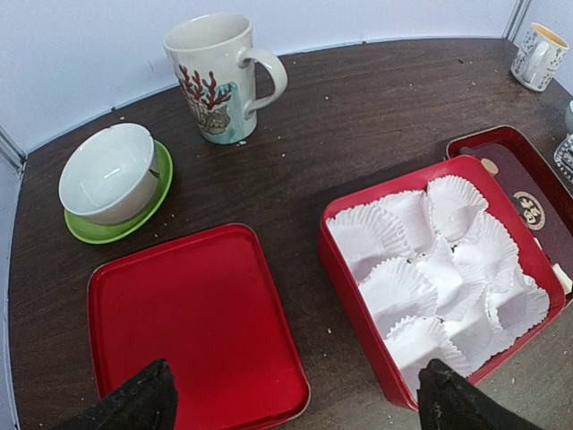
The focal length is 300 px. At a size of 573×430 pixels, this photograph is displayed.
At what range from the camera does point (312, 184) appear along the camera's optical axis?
323 mm

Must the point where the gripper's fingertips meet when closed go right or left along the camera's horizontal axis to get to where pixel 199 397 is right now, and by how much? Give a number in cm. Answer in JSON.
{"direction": "left", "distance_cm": 8.2}

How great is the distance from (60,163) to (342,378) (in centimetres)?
47.4

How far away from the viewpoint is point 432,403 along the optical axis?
8.0cm

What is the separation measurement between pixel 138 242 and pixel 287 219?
16.3cm

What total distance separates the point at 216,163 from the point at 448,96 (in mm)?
365

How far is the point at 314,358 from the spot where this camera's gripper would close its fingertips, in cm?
15.8

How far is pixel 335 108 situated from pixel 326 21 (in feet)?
0.695

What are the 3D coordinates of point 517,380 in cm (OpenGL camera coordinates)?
(21.8, -15.3, -21.2)

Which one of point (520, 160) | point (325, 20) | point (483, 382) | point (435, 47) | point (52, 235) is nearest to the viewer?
point (483, 382)

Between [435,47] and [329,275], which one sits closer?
[329,275]

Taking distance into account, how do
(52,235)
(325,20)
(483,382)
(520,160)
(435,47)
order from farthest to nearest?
1. (435,47)
2. (325,20)
3. (520,160)
4. (52,235)
5. (483,382)

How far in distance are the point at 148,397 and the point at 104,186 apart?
300mm

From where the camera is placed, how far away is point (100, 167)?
0.295 metres

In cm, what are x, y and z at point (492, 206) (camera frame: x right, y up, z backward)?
(20.4, 1.8, -26.4)

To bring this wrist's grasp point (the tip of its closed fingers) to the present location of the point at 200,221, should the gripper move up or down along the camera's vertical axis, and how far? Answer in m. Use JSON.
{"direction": "up", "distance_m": 0.056}

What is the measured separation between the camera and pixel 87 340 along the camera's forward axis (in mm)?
240

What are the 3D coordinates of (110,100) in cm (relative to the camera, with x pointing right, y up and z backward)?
(-31.3, 21.0, -41.9)

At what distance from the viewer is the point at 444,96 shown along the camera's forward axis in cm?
40.4

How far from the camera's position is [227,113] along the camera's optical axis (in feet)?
1.010

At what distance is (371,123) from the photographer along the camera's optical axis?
0.370 meters

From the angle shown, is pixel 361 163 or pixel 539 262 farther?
pixel 361 163

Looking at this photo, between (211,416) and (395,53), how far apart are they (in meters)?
0.590

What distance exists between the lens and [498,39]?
1.784ft

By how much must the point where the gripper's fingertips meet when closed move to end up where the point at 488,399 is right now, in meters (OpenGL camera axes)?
(0.052, 0.005, 0.032)

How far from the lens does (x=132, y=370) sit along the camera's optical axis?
22.9cm
